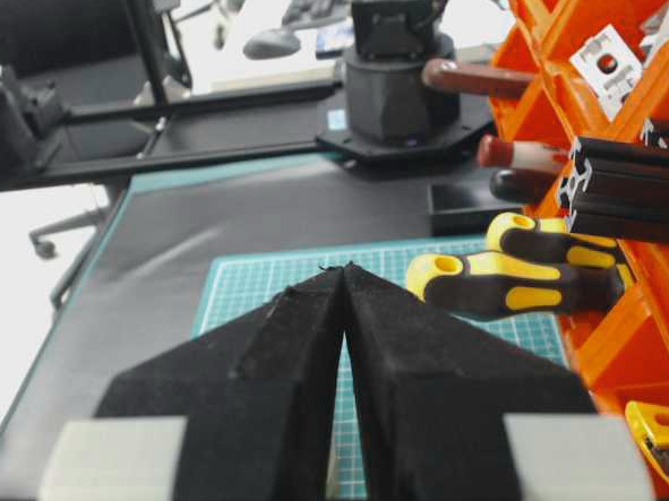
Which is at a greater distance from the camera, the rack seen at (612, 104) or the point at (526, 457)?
It's the rack seen at (612, 104).

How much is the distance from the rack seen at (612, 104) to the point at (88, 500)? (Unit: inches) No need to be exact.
9 inches or so.

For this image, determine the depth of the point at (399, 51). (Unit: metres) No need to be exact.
I'd say 0.63 metres.

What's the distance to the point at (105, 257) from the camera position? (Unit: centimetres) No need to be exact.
62 centimetres from the camera.

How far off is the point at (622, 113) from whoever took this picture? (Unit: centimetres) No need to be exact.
The depth is 23 centimetres.

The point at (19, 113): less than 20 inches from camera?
no

